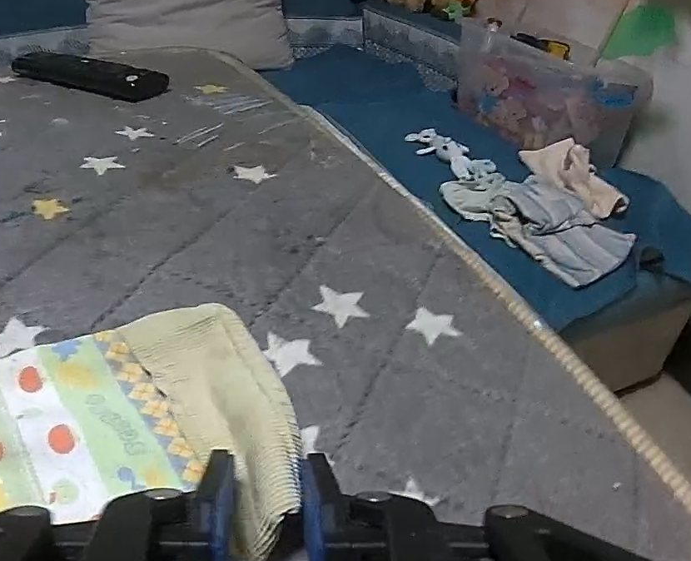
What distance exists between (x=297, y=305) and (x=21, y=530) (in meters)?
0.18

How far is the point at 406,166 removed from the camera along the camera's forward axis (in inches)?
48.71

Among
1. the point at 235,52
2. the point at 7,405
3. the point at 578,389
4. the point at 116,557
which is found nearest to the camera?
the point at 116,557

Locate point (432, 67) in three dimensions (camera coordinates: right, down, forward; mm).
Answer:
(260, -611, 1701)

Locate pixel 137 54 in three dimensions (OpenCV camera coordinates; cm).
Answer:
(-20.2, -23.0, 56.8)

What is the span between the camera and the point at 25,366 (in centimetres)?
19.1

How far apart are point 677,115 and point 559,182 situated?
0.40 meters

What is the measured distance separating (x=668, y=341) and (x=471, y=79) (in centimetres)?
78.8

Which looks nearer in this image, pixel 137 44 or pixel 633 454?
pixel 633 454

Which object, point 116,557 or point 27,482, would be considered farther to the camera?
point 27,482

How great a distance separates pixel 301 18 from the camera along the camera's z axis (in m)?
1.93

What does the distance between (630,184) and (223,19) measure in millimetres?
1209

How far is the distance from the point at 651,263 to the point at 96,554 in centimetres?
111.4

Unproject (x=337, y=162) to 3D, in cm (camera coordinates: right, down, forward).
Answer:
(-0.4, -7.4, 38.7)

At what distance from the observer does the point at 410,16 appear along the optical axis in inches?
70.54

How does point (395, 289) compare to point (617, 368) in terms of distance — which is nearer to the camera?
point (395, 289)

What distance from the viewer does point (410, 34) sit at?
5.816ft

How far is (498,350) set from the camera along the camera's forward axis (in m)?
0.25

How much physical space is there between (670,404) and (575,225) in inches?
23.33

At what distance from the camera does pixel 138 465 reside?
16.8 cm

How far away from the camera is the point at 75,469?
16.2 centimetres

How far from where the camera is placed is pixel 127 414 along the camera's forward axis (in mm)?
182

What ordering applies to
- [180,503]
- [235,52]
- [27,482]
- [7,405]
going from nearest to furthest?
[180,503] → [27,482] → [7,405] → [235,52]
